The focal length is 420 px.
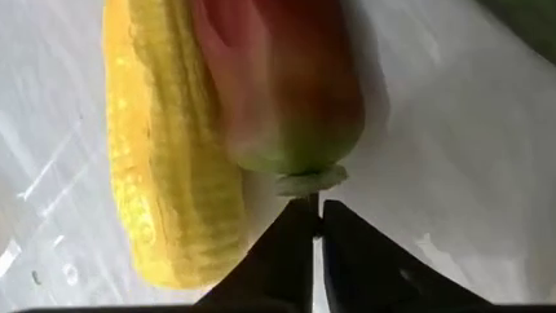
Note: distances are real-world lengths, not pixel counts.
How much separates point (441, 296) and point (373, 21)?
92 millimetres

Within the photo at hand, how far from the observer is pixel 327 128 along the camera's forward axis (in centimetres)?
10.7

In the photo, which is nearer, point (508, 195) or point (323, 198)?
point (508, 195)

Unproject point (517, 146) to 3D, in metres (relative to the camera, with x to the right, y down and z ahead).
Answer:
(0.067, -0.003, 0.117)

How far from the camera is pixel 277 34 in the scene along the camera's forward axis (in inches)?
4.17

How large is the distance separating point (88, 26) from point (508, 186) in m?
0.170

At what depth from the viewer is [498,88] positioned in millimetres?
117

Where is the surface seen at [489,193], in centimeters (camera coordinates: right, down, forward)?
(6.1, 1.1, 12.2)

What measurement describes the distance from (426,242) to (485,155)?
0.105 ft

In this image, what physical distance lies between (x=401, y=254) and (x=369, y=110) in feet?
0.219

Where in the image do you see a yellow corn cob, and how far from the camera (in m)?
[164,118], 0.123 m

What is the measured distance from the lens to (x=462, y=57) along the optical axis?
120mm

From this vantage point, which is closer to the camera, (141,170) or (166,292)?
(141,170)

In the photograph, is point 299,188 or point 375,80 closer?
point 299,188

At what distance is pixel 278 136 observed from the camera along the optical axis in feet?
0.351

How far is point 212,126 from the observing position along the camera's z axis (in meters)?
0.128

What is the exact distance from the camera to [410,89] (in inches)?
4.98

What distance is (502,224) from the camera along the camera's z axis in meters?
0.121

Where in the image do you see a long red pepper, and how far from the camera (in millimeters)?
[274, 54], 106 millimeters
